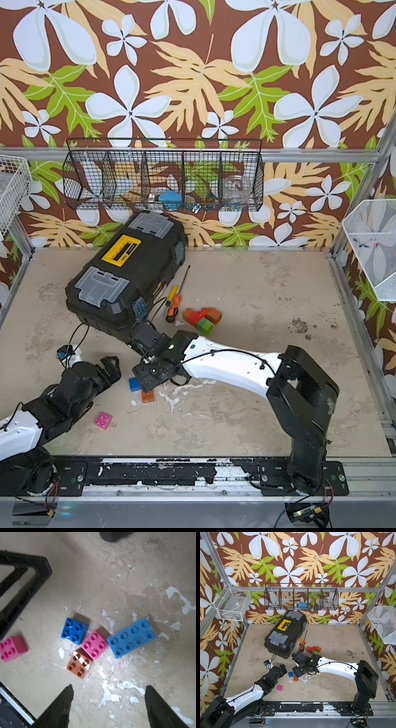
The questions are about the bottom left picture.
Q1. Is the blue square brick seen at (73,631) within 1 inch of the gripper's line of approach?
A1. No.

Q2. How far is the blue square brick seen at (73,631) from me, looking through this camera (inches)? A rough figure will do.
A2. 7

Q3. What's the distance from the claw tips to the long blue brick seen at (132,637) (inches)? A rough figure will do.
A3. 3

